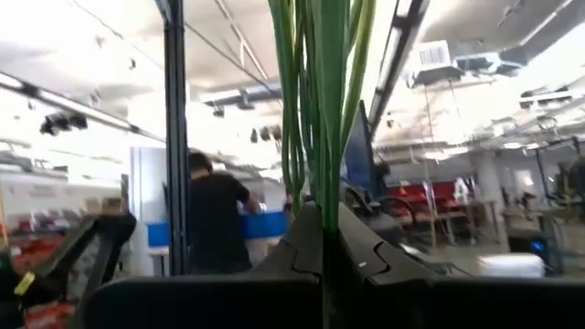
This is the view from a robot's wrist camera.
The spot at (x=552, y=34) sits 3.4 metres from the camera.
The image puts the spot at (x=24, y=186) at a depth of 3.3 metres.
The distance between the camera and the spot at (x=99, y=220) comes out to 0.8 metres.
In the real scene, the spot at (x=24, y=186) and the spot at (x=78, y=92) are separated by 1.2 metres, point to point.
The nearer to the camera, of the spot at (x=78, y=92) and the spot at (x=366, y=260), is the spot at (x=366, y=260).
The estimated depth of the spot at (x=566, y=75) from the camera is 3.8 metres.
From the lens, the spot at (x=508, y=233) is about 4.1 metres away.
